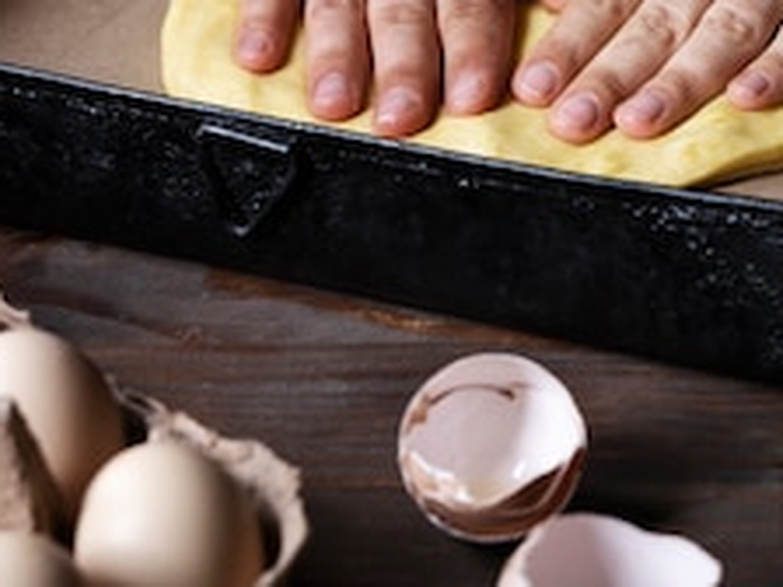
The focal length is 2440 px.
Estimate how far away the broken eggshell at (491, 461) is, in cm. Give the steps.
Endpoints: (491, 352), (491, 546)
True size ≈ 7.7 cm
Size in pixels = 546 - 352 = 194 px
Distance = focal length * true size / size in pixels = 2440 * 7.7 / 194 = 96.8 cm
